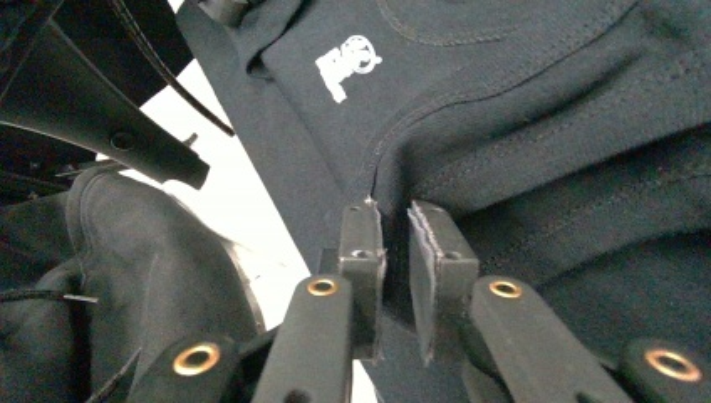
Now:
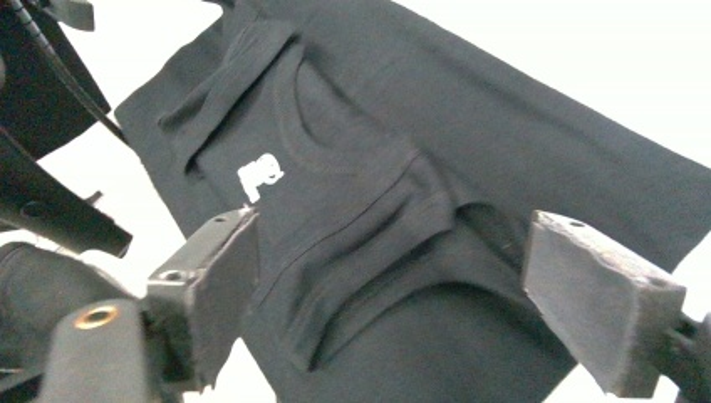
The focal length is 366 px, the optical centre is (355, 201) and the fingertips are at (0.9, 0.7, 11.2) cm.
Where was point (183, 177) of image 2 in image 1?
[249, 82]
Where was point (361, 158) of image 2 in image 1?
[520, 9]
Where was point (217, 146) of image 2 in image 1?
[289, 34]
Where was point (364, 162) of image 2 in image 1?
[525, 13]
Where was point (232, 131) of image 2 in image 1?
[311, 11]
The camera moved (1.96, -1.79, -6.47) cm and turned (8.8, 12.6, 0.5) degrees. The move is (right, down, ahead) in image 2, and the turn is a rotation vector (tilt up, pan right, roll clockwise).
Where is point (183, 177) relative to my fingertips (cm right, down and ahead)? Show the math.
Same point in image 1: (249, 82)
Lens distortion: small
Corrected for the turn = (249, 82) rotated by (-8.8, -12.6, -0.5) degrees = (160, 135)
Shift in y = 135 − 177 = -42 px
Pixels from centre = 135 − 201 = -66 px
Depth = (focal length × move down − pixels from centre × move ahead) ÷ shift = (366 × (-1.79) − (-66) × (-6.47)) ÷ (-42) = (-655.14 − 427.02) ÷ (-42) = -1082.16 ÷ (-42) = 25.8 cm
Right of the camera = (x − centre x) × depth ÷ focal length = (183 − 355) × 25.8 ÷ 366 = -12.1 cm
Down from the camera = (y − centre y) × depth ÷ focal length = (177 − 201) × 25.8 ÷ 366 = -1.7 cm
Offset = (right, down, depth) − fingertips = (-12.1, -1.7, 25.8) − (0.9, 0.7, 11.2) = (-13.0, -2.4, 14.6) cm
Between the fingers? no
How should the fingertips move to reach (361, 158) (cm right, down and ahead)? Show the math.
Same point in image 1: (520, 9)
Lens distortion: small
Corrected for the turn = (520, 9) rotated by (-8.8, -12.6, -0.5) degrees = (422, 85)
Shift in y = 85 − 158 = -73 px
Pixels from centre = 85 − 201 = -116 px
Depth = (focal length × move down − pixels from centre × move ahead) ÷ shift = (366 × (-1.79) − (-116) × (-6.47)) ÷ (-73) = (-655.14 − 750.52) ÷ (-73) = -1405.66 ÷ (-73) = 19.3 cm
Right of the camera = (x − centre x) × depth ÷ focal length = (361 − 355) × 19.3 ÷ 366 = 0.3 cm
Down from the camera = (y − centre y) × depth ÷ focal length = (158 − 201) × 19.3 ÷ 366 = -2.3 cm
Offset = (right, down, depth) − fingertips = (0.3, -2.3, 19.3) − (0.9, 0.7, 11.2) = (-0.6, -3.0, 8.1) cm
Between the fingers? no
